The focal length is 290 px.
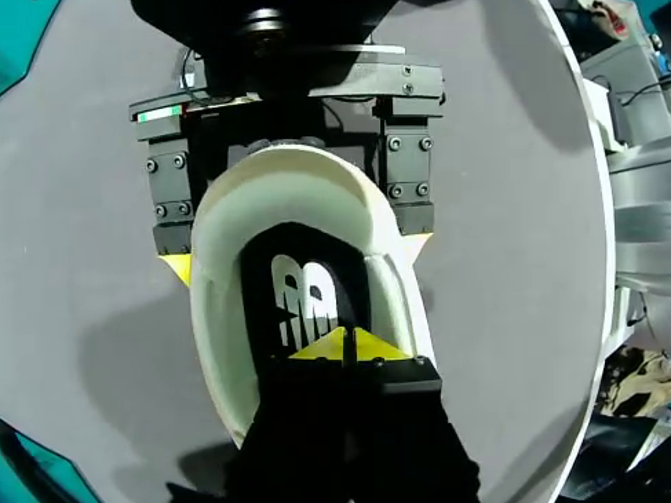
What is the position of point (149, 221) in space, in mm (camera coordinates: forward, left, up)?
(158, 119, 16)

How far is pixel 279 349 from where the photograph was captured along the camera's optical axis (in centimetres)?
13.6

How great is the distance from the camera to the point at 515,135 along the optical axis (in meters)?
0.194

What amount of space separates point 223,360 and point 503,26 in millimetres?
347

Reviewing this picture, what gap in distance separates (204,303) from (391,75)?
10.4cm

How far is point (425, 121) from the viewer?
0.365 feet

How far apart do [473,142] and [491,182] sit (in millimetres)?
33

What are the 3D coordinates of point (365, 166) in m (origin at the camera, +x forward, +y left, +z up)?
(0.176, -0.019, 0.053)

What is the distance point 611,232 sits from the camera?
226mm

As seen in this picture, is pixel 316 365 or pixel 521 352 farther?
pixel 521 352

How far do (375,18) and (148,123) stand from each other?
99 mm

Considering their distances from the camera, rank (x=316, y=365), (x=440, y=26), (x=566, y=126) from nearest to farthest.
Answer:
(x=316, y=365) → (x=440, y=26) → (x=566, y=126)

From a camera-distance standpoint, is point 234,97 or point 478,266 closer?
point 234,97

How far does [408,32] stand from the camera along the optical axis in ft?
0.579

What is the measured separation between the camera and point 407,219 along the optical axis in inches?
4.85

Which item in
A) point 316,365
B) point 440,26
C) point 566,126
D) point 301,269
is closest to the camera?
point 316,365

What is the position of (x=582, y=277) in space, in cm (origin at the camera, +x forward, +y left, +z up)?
(21.4, -24.4, -3.4)

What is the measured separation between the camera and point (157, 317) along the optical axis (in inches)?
6.36

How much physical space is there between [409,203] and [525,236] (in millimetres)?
141

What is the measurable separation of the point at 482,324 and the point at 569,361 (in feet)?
0.495

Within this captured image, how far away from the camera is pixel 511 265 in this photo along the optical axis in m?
0.197

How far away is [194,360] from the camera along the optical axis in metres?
0.166
